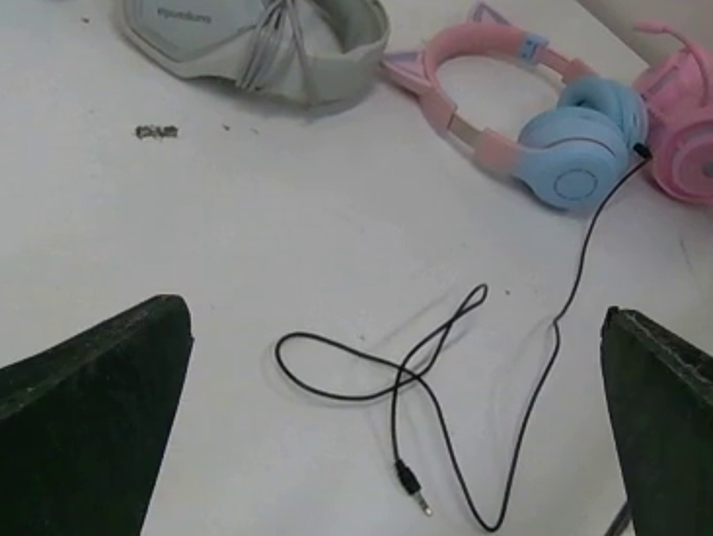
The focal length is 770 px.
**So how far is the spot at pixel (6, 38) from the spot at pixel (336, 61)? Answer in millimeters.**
220 millimeters

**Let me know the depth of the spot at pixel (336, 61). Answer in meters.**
0.558 meters

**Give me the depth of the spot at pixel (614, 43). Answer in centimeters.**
82.3 centimeters

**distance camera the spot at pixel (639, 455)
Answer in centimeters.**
11.9 centimeters

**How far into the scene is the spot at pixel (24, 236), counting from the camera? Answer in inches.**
17.4 inches

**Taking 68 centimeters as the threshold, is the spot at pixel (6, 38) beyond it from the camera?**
no

